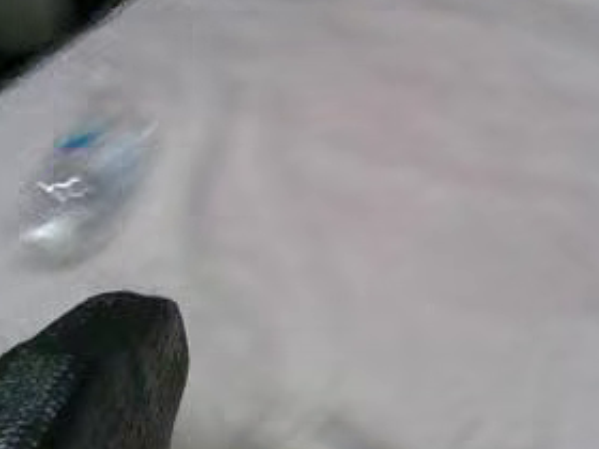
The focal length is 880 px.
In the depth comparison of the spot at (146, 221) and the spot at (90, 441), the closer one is the spot at (90, 441).
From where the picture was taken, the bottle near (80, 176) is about 63.3 centimetres away.
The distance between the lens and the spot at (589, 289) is 56.8 centimetres.
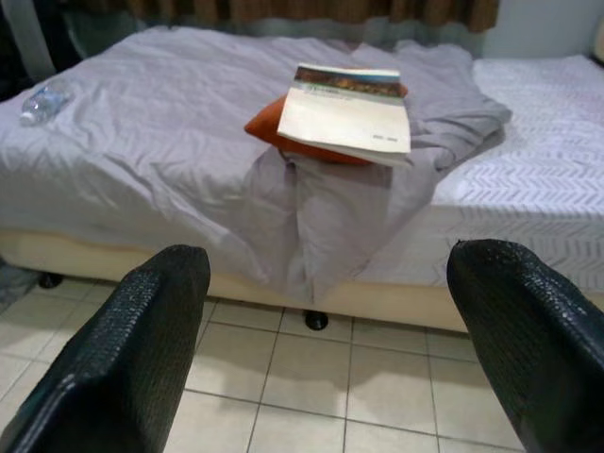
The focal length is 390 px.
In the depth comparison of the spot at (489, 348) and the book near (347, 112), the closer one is the spot at (489, 348).
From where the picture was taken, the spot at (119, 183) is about 73.1 centimetres away.
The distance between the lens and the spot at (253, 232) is 73.1 centimetres.
